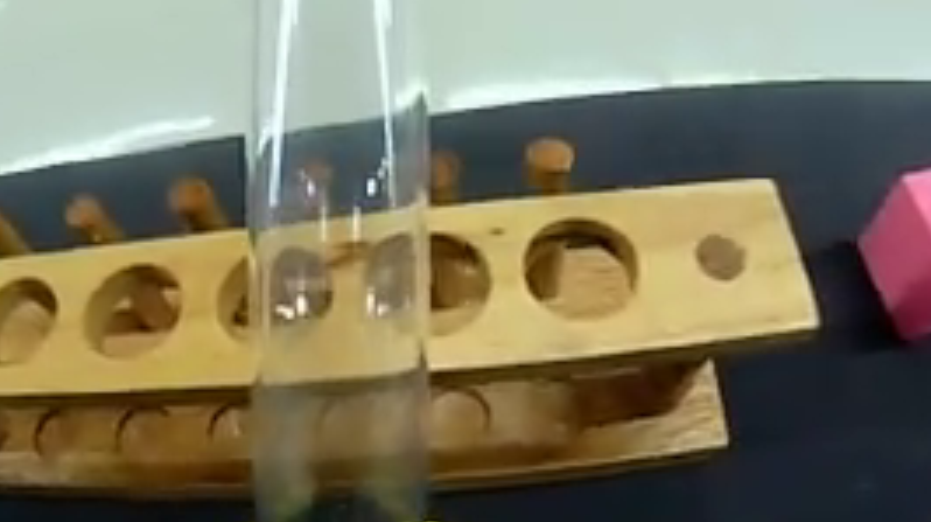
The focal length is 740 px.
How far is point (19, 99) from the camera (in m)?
1.585
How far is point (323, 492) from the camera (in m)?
0.091
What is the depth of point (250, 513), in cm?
20.2
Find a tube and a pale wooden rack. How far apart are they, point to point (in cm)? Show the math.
Tube: pixel (334, 152), depth ~ 9.7 cm
Pale wooden rack: pixel (586, 306), depth ~ 14.2 cm
Difference in the image plane ~ 5.3 cm
Depth difference = 14.2 - 9.7 = 4.5 cm
Straight-line distance = sqrt(difference in the image plane**2 + depth difference**2) = sqrt(5.3**2 + 4.5**2) = 7.0 cm
